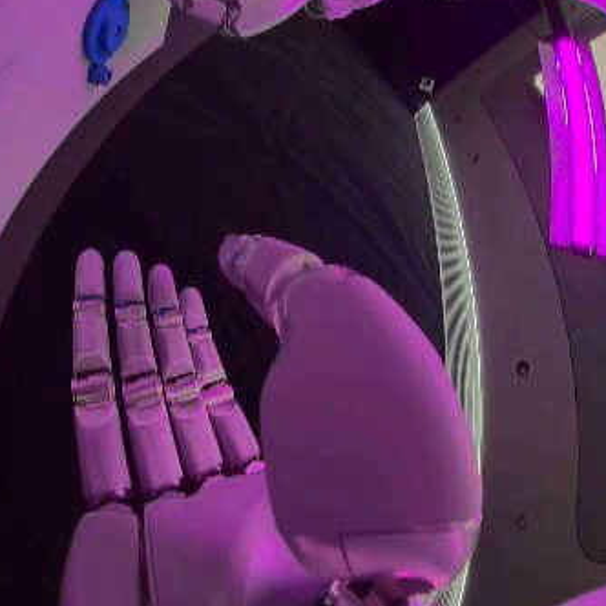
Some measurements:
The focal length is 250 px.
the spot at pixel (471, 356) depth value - 1.53 metres
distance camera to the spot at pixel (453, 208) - 1.95 metres
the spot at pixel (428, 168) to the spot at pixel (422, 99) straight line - 0.84 metres
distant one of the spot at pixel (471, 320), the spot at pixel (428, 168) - The spot at pixel (428, 168)
